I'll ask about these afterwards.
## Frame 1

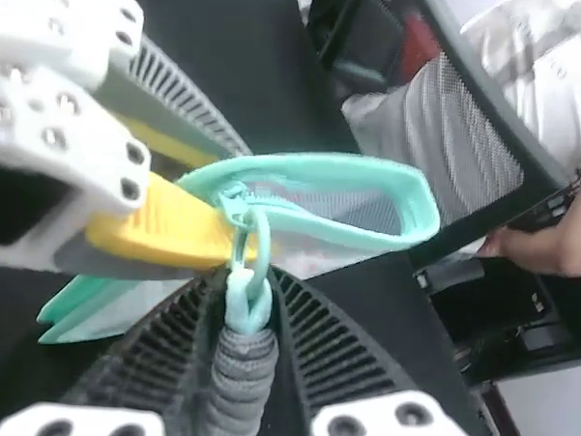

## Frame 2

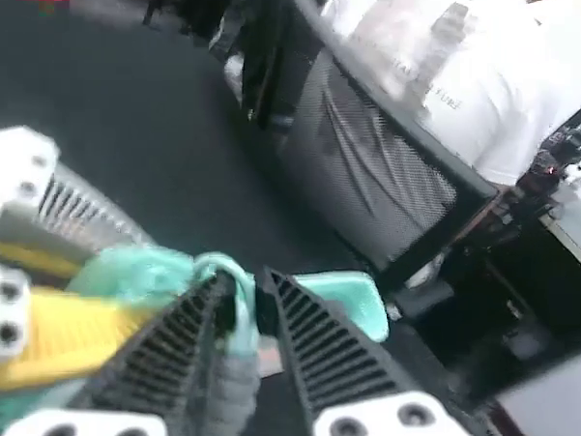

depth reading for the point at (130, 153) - 18.7 in
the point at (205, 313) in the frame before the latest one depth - 4.1 in
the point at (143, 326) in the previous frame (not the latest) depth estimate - 3.8 in
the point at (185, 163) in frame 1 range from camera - 6.5 in
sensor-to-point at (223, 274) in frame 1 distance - 5.0 in
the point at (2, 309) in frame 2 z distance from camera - 4.1 in
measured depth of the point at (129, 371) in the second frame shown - 3.4 in
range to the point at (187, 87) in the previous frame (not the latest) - 6.0 in
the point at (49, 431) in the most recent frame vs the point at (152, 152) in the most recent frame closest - The point at (49, 431) in the most recent frame
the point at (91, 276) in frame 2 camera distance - 6.2 in
